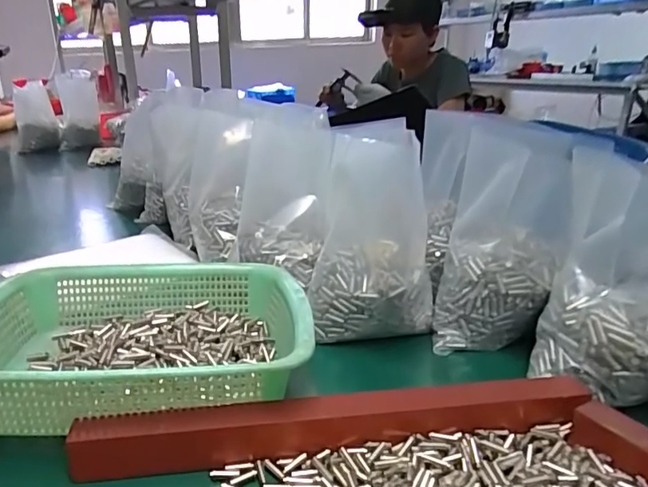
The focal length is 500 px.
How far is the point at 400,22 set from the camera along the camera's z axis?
1464 millimetres

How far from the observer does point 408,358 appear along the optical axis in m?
0.542

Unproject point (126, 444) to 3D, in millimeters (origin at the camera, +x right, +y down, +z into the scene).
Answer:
(-141, 143, 340)

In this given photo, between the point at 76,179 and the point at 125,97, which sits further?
the point at 125,97

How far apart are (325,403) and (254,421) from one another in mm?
57

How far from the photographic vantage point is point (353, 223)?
62.1 cm

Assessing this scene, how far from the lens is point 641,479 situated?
1.176 ft

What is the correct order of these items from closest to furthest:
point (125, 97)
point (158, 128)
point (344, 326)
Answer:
point (344, 326) < point (158, 128) < point (125, 97)

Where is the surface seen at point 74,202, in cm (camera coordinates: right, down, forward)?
(-81.9, -13.6, 155.9)

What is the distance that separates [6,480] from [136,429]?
0.111 metres

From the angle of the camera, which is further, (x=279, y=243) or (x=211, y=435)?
(x=279, y=243)

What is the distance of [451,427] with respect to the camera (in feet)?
1.308

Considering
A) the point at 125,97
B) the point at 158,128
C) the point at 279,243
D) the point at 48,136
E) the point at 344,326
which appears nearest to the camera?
the point at 344,326

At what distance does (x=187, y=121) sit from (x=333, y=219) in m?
0.326

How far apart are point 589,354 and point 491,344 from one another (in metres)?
0.111

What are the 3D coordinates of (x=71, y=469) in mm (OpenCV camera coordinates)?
(-181, 163, 338)

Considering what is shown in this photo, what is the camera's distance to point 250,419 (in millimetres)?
364

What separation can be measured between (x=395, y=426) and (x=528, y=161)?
0.835 ft

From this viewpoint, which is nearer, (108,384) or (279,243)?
(108,384)

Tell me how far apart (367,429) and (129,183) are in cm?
72.9

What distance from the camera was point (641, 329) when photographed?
1.382ft

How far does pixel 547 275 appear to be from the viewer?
19.84 inches

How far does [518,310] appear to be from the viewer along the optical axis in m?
0.514
